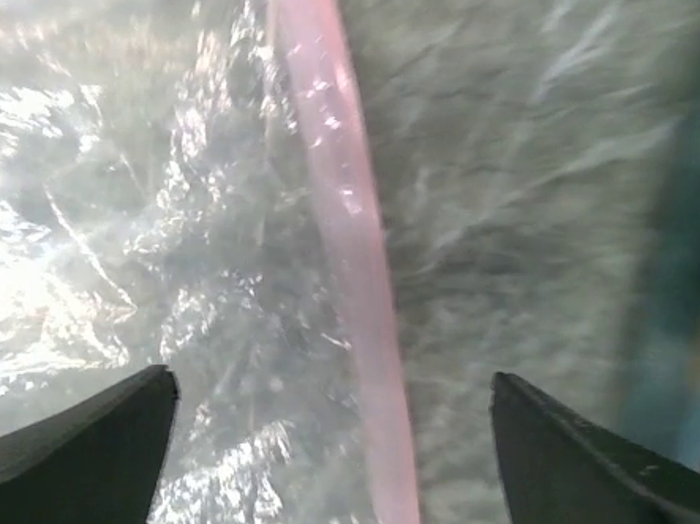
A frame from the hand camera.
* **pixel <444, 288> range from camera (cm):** 22.6
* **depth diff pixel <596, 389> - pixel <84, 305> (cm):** 3.9
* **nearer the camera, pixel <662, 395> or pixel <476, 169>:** pixel <476, 169>
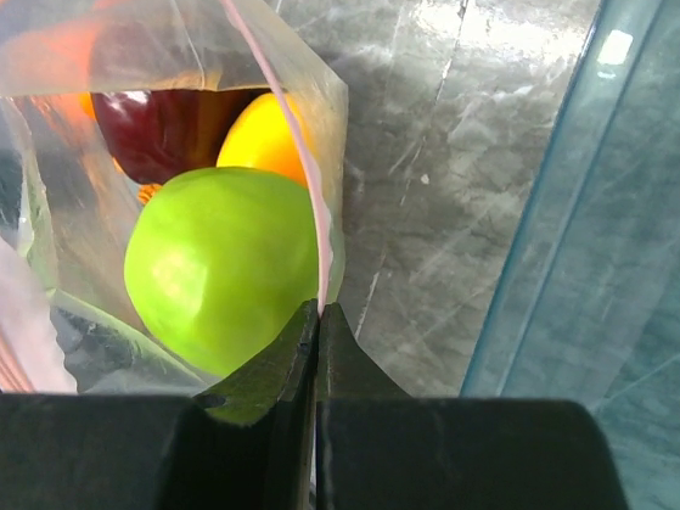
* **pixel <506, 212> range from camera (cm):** 23.6
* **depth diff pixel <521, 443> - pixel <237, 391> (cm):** -4.9
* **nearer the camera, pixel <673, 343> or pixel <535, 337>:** pixel <673, 343>
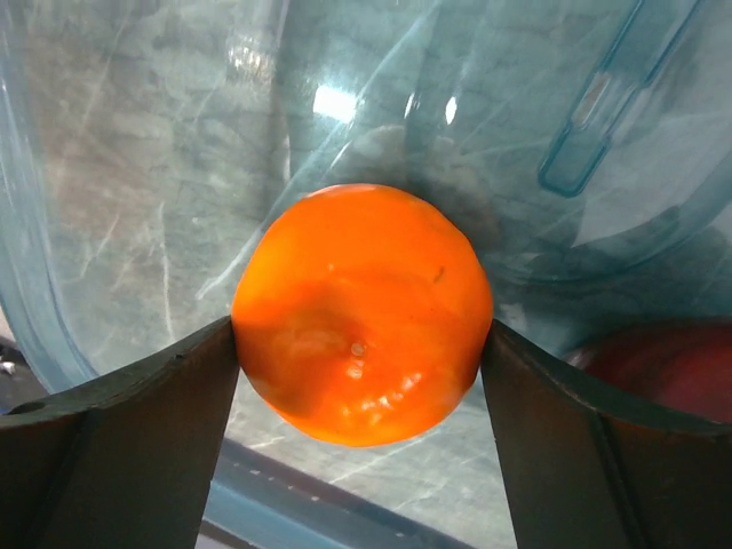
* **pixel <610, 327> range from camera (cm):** 16.4
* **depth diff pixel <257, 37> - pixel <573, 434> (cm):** 6.2
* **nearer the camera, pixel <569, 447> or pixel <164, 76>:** pixel <569, 447>
